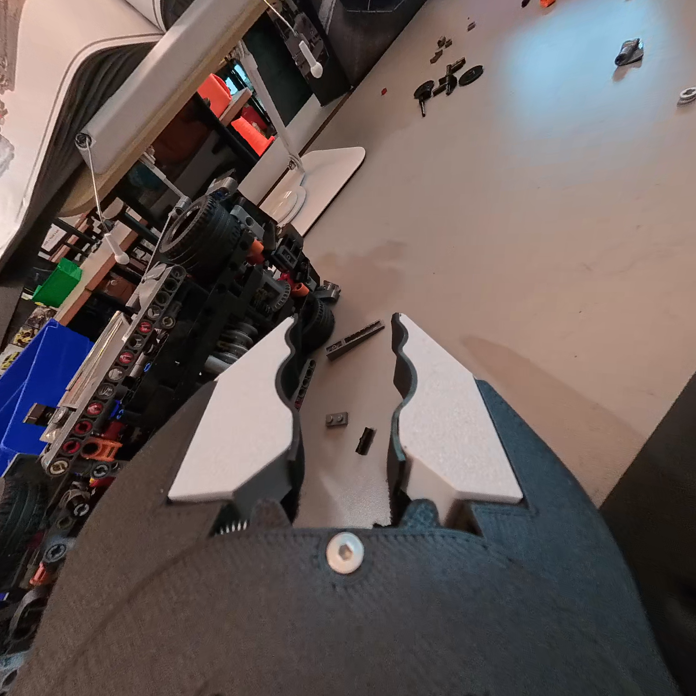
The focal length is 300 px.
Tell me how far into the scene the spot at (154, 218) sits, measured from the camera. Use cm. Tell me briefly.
The depth of the spot at (154, 218) is 108.3 centimeters.
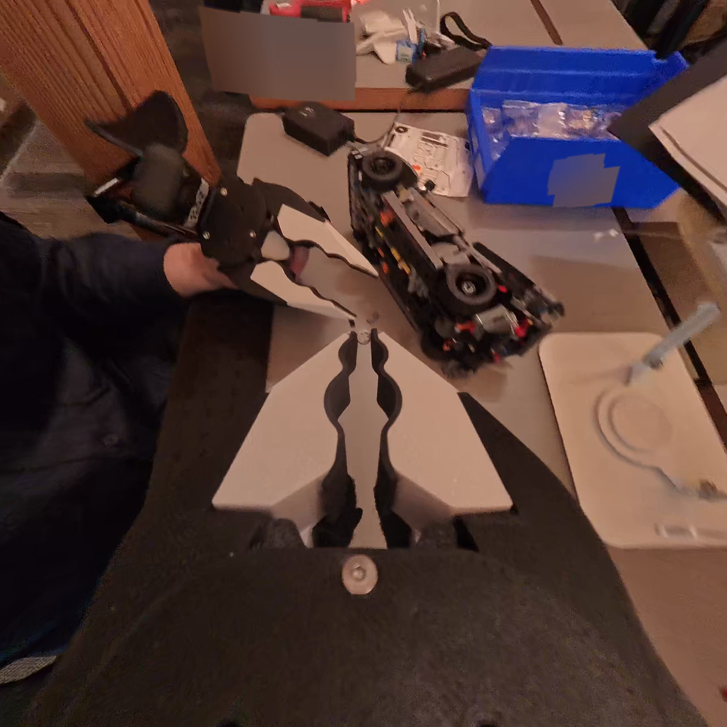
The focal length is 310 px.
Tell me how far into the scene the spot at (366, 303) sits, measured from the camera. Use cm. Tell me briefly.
The depth of the spot at (366, 303) is 39.6 centimeters.
